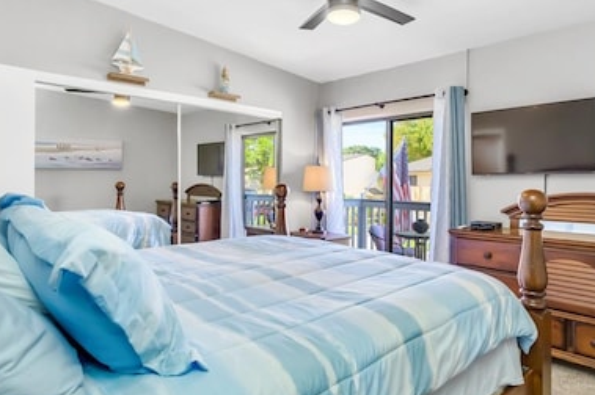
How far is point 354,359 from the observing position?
120 cm

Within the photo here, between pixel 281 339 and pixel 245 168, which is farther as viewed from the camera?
pixel 245 168

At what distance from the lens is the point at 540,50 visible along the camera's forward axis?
10.4 feet

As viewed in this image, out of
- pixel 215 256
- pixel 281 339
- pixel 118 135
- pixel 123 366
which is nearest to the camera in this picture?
pixel 123 366

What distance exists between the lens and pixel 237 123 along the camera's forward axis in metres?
4.34

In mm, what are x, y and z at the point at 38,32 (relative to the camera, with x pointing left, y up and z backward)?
(1821, 1188, -3031)

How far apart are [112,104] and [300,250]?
2108mm

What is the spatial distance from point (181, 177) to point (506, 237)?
2.84 metres

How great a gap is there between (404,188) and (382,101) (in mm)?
1006

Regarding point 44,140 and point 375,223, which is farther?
point 375,223

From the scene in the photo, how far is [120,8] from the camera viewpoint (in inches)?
133

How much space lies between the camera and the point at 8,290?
100 centimetres

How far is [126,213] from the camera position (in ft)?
12.0

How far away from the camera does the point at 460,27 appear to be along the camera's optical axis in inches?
127

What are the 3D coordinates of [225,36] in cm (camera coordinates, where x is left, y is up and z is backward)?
(65, 151, -382)

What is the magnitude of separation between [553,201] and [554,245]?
0.55 m

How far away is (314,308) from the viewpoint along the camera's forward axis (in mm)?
1464

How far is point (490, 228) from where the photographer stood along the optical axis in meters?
3.26

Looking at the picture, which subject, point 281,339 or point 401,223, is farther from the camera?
point 401,223

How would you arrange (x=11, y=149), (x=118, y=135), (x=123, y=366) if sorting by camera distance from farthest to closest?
(x=118, y=135)
(x=11, y=149)
(x=123, y=366)

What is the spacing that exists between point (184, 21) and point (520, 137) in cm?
300

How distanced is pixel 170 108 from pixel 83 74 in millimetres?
737

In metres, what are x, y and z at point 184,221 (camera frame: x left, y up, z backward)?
(1.05, -0.21, -4.05)
